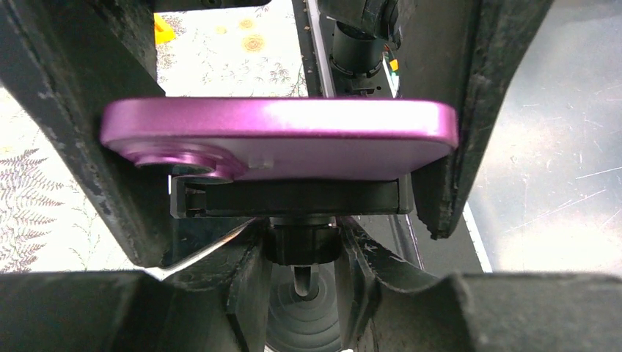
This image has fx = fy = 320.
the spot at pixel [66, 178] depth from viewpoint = 34.4 cm
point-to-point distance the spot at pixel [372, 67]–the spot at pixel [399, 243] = 21.7 cm
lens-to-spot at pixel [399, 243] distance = 31.8 cm
